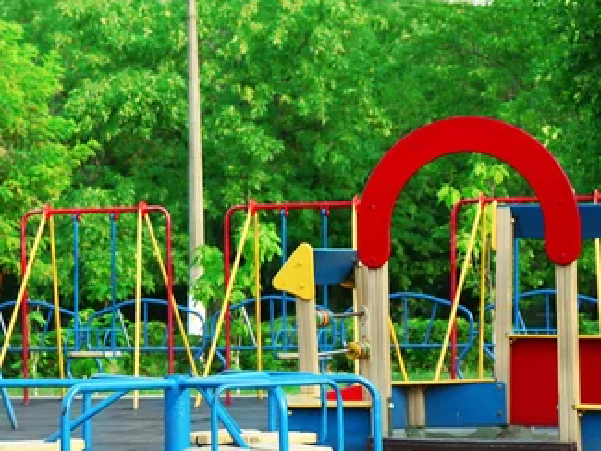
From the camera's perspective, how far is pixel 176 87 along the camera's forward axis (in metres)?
40.5

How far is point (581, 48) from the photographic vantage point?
2512cm

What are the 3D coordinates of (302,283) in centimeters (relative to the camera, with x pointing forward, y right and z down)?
(1274, 1, 43)

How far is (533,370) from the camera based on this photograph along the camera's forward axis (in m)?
13.7

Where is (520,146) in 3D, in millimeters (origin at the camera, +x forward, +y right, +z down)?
(12080, 1517, -542)

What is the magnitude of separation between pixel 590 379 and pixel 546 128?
13544 millimetres

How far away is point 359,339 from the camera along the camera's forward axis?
12904mm

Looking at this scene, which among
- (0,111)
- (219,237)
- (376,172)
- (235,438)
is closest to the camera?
(235,438)

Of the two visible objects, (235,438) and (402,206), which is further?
(402,206)

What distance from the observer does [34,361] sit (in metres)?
23.0

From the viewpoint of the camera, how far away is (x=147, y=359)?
25698 mm

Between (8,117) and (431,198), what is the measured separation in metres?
11.3

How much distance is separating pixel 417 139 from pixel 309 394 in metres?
2.35

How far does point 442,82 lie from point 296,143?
4385 millimetres

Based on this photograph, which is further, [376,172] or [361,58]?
[361,58]

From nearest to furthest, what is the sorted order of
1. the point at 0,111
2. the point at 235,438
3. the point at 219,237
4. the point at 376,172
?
the point at 235,438, the point at 376,172, the point at 0,111, the point at 219,237

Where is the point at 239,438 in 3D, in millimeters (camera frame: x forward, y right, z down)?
(8487, -298, 1043)

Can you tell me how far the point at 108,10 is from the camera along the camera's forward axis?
41.9m

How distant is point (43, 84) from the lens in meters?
38.6

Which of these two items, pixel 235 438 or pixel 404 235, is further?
pixel 404 235

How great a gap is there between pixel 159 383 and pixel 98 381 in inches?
11.3

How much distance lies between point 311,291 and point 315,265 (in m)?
0.30

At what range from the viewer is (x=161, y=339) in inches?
1120
